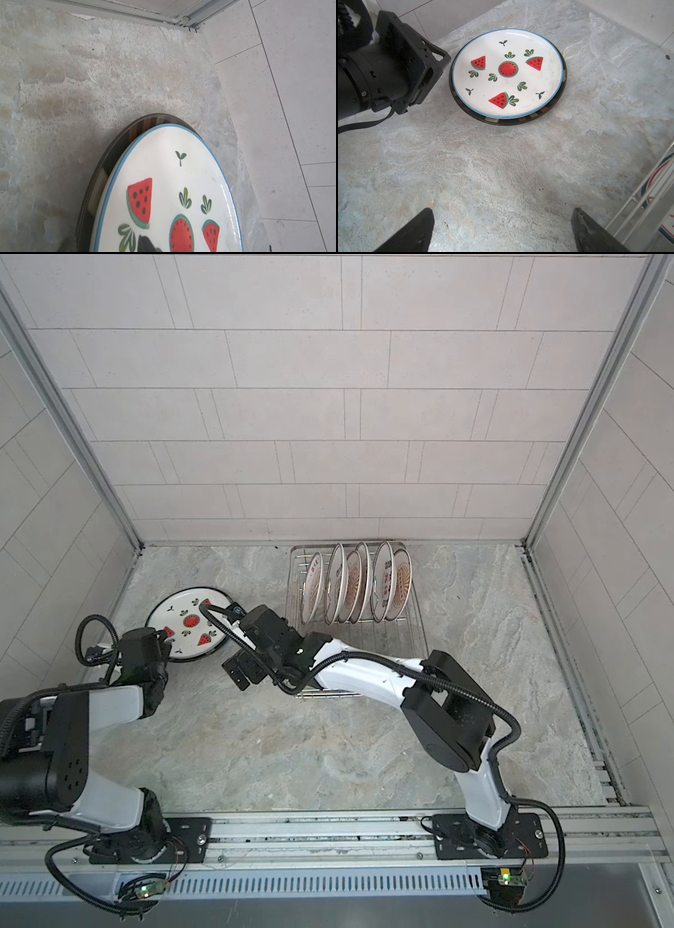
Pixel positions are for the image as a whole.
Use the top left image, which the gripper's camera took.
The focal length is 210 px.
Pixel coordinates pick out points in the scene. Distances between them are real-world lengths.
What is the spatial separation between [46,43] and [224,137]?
321 millimetres

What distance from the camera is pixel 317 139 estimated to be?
1.429 ft

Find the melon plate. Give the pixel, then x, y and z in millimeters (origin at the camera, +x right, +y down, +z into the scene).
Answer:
(168,204), at (-2, 64, 190)

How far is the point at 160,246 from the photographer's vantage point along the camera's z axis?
0.560 feet

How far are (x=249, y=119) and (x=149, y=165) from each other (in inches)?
13.40

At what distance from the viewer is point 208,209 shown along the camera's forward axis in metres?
0.247

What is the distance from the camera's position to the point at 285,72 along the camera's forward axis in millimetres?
432

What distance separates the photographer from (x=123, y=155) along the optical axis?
0.137m

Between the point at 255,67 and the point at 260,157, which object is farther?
the point at 260,157

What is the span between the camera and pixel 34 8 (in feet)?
0.447

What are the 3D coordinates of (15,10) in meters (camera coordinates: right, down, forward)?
(-0.104, -0.076, 0.124)

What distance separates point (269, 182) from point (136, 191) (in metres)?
0.389

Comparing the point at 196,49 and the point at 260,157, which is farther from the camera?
the point at 260,157

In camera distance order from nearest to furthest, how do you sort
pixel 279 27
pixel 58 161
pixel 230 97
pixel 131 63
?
pixel 58 161, pixel 131 63, pixel 279 27, pixel 230 97

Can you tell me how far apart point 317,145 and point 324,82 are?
0.098m

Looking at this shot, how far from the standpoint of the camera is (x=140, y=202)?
0.527ft

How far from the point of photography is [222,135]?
15.36 inches

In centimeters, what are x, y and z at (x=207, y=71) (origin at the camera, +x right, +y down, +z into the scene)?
(6.1, -8.7, 39.5)
